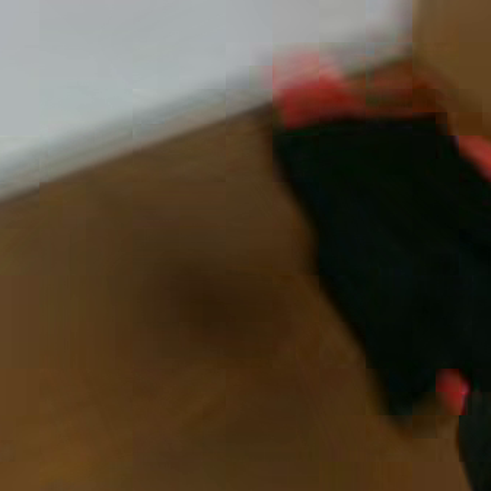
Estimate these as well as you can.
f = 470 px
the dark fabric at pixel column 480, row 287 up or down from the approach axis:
down
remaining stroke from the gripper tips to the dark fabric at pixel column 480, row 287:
30.5 centimeters
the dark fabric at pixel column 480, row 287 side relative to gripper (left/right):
right
